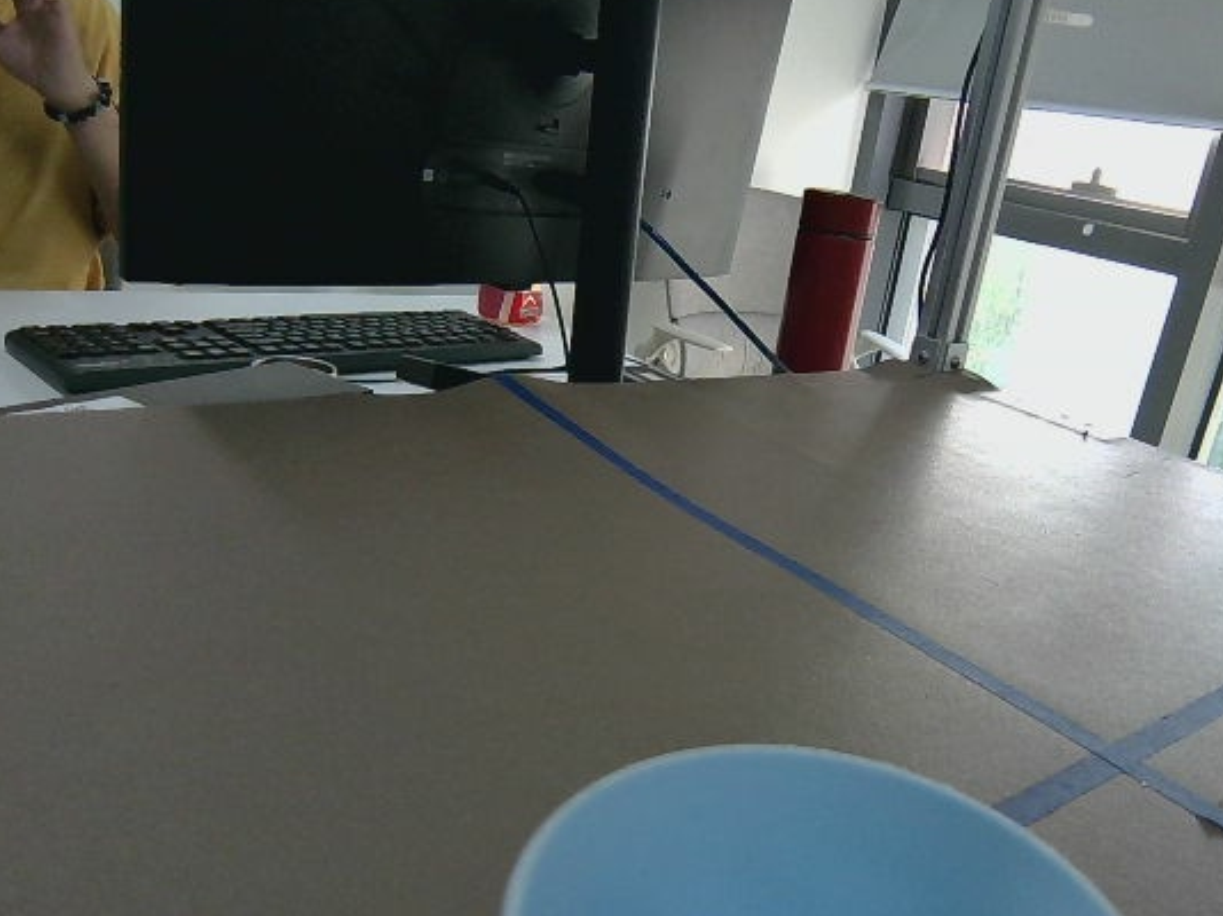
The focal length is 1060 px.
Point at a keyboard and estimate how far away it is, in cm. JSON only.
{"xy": [79, 356], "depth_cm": 79.2}
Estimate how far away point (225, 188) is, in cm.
57.0
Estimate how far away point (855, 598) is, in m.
0.427
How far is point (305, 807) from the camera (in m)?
0.259
